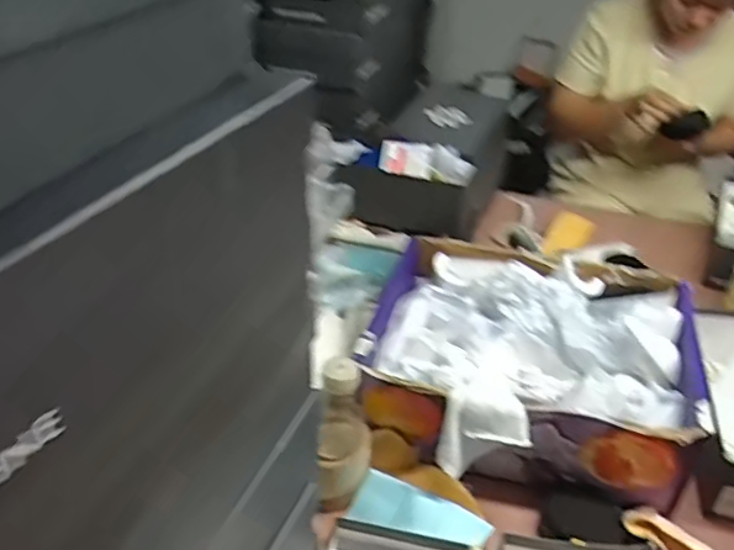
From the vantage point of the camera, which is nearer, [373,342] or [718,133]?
[373,342]

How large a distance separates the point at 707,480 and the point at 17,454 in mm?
740

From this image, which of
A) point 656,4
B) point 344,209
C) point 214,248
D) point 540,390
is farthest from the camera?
point 656,4

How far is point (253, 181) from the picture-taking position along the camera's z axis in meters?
0.410

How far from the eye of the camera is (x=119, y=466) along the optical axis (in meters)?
0.482

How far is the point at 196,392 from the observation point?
48.2 cm

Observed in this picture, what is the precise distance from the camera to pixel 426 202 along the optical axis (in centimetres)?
108.4

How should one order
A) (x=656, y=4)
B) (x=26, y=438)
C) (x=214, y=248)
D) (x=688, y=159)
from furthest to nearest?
1. (x=688, y=159)
2. (x=656, y=4)
3. (x=214, y=248)
4. (x=26, y=438)

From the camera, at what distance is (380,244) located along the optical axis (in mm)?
1085

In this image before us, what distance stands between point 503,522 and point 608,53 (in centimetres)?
103.6

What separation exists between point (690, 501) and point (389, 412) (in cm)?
36.0

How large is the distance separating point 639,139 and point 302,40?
2.559 ft

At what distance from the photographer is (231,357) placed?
47.6 cm

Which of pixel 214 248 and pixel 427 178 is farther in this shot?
pixel 427 178

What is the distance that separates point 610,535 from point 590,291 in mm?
346

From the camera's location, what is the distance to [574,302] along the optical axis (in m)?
0.940

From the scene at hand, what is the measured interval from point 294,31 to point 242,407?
31.71 inches

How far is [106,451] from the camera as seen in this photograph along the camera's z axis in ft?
1.572

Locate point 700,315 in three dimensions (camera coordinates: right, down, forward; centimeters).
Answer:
(47.8, 5.8, 97.7)

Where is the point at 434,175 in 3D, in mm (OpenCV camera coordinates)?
(106, -155, 1087)

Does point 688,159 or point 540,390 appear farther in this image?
point 688,159

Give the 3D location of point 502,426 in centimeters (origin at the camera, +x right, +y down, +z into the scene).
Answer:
(14.7, 16.4, 74.9)

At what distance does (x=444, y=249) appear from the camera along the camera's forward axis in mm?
1019
